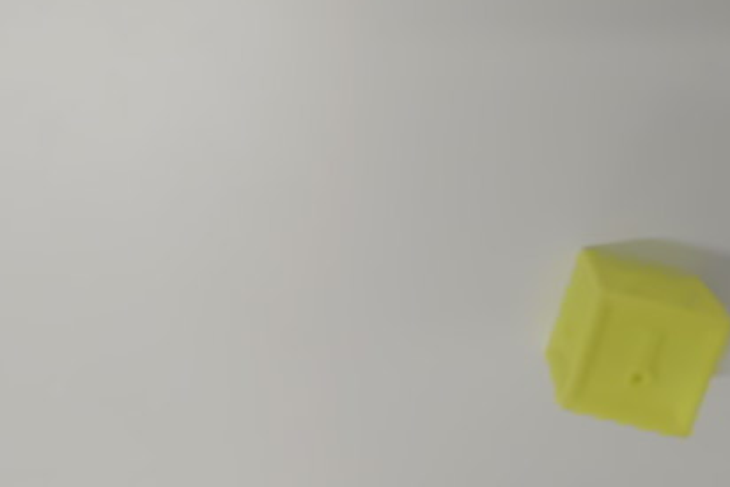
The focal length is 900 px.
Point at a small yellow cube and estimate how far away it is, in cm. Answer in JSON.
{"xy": [638, 342], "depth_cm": 35.2}
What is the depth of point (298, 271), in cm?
39.8
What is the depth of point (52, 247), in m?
0.394
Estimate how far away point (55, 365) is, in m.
0.413
